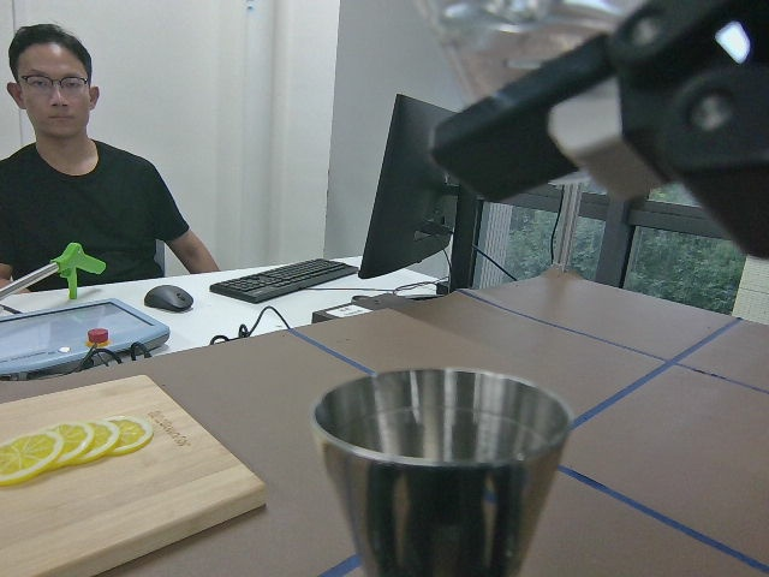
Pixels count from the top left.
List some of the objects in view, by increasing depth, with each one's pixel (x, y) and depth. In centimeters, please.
stainless steel cup: [434, 473]; 18.9 cm
wooden cutting board: [103, 513]; 37.4 cm
lemon slice: [22, 458]; 41.1 cm
lemon slice: [78, 436]; 44.0 cm
lemon slice: [106, 433]; 45.3 cm
lemon slice: [135, 432]; 46.7 cm
tablet device: [33, 344]; 85.8 cm
black computer monitor: [419, 209]; 111.1 cm
green plastic part: [73, 257]; 112.0 cm
black computer mouse: [174, 298]; 115.5 cm
black keyboard: [262, 286]; 132.4 cm

